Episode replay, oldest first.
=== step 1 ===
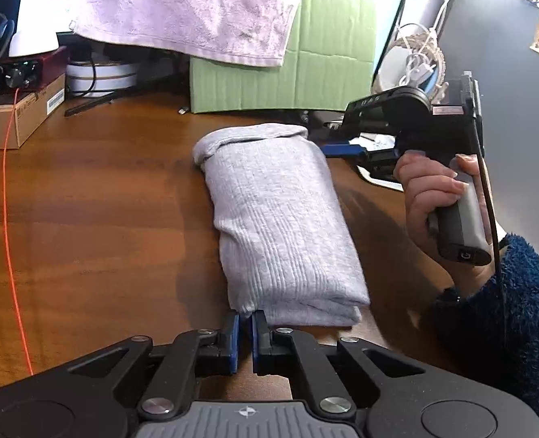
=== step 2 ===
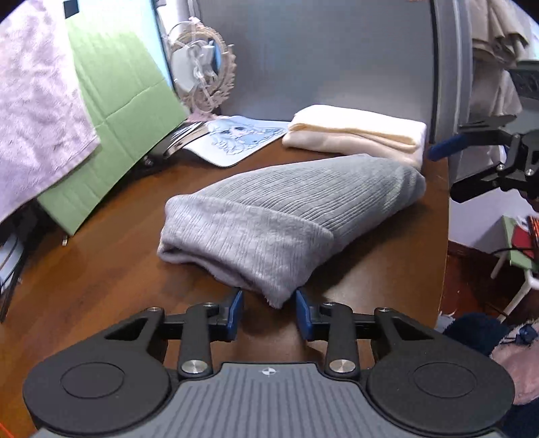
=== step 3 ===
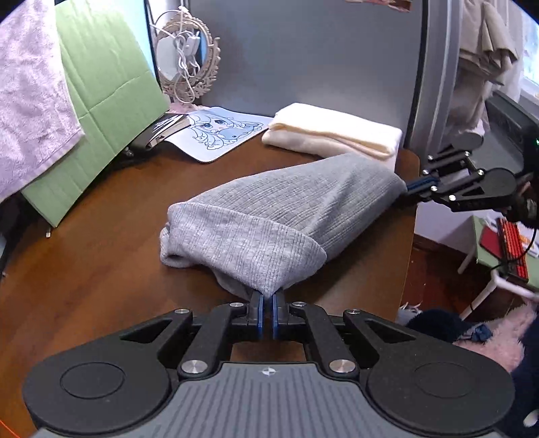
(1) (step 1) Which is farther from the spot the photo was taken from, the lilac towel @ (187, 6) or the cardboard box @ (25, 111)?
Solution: lilac towel
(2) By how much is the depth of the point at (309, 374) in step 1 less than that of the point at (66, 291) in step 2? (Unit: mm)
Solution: 133
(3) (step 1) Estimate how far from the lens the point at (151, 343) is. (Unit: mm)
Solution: 88
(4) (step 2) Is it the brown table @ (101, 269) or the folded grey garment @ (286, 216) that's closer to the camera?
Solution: folded grey garment
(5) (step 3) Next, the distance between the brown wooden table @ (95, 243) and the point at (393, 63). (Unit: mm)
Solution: 515
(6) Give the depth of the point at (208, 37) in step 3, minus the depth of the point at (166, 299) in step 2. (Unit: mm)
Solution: 190
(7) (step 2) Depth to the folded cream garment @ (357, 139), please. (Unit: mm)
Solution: 303
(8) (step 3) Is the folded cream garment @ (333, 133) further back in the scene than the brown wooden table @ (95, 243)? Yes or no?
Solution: yes
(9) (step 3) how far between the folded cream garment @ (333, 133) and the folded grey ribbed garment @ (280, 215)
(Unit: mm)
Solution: 216
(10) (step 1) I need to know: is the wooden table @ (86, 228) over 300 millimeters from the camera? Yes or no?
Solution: no
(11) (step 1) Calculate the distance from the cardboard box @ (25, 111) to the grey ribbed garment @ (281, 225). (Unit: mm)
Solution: 300
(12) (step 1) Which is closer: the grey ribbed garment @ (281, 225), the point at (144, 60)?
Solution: grey ribbed garment @ (281, 225)
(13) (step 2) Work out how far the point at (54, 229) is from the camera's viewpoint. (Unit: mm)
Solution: 318
